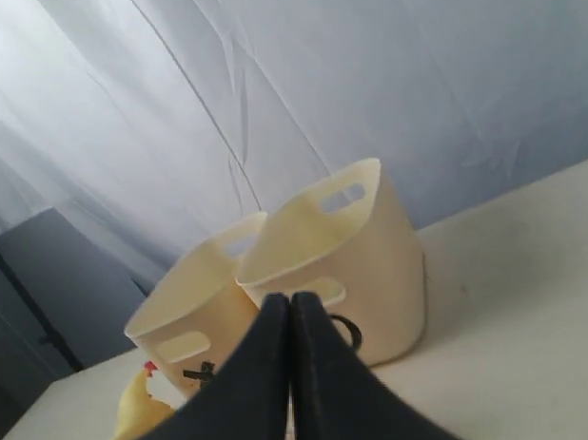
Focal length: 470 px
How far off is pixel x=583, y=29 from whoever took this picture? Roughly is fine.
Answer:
645mm
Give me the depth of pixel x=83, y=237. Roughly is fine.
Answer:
1334mm
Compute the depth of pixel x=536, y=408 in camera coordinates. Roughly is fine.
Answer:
373mm
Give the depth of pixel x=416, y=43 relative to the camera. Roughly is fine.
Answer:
711mm
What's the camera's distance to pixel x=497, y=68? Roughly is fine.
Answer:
701mm
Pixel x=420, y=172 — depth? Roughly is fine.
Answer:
819mm
